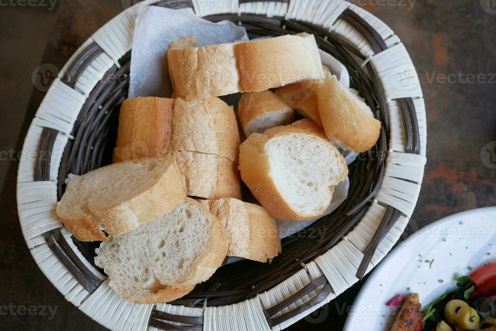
**Question:** How far does the round bread slice at x=165, y=254 lie from the point of view of this shot?
**Answer:** It's roughly 27.5 cm from the lens.

**Question:** What's the distance from my viewpoint to the sliced bread at x=243, y=66?
**Answer:** 28.4 cm, roughly.

**Question:** The round bread slice at x=165, y=254 is how far from the sliced bread at x=243, y=66?
**Answer:** Approximately 11.9 cm.

**Question:** how far away is point x=53, y=219 from the camera in this shot
**Answer:** Maybe 27.8 cm.

